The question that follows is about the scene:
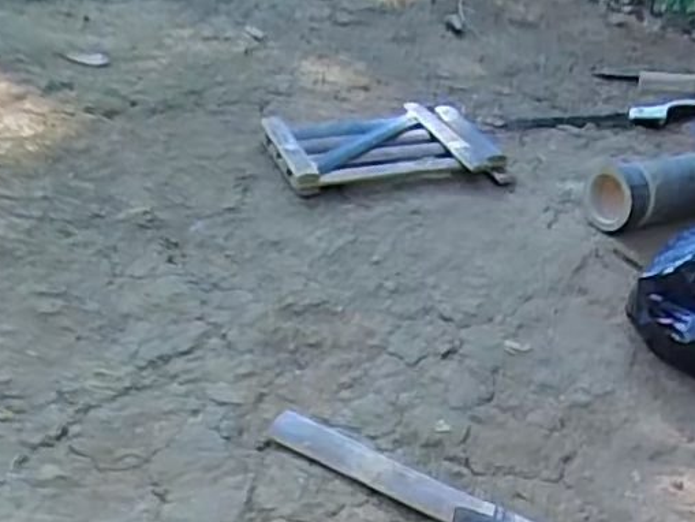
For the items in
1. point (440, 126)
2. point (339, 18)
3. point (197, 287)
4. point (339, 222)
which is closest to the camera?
point (197, 287)

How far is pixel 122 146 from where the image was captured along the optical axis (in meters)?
1.199

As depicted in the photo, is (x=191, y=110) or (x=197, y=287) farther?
(x=191, y=110)

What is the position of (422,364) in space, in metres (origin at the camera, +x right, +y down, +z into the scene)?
(0.080, 0.110, 0.824)

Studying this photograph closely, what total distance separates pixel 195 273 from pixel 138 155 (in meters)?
0.325

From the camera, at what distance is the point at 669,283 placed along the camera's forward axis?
805mm

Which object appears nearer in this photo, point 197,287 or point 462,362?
point 462,362

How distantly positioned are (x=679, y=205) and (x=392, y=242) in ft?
1.396

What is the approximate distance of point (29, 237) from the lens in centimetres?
99.6

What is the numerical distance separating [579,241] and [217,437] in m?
0.592

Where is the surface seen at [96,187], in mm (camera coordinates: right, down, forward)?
(-352, -103, 1097)

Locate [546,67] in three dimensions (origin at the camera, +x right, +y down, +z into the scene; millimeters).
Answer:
(441, -427, 1689)

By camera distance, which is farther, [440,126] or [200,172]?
[440,126]

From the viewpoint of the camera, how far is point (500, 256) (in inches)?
40.35

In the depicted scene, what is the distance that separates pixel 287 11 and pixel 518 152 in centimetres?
99.4

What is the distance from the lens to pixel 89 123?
1.265 m

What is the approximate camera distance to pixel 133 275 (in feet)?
3.080

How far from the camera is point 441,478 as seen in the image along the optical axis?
0.701 m

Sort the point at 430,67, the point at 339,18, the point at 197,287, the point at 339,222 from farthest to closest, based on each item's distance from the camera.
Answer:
the point at 339,18 > the point at 430,67 > the point at 339,222 > the point at 197,287

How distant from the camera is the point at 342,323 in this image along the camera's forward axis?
0.878 m

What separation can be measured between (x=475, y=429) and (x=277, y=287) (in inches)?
11.84

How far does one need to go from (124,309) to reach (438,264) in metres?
0.385

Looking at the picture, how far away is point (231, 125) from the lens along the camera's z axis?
1.296 metres
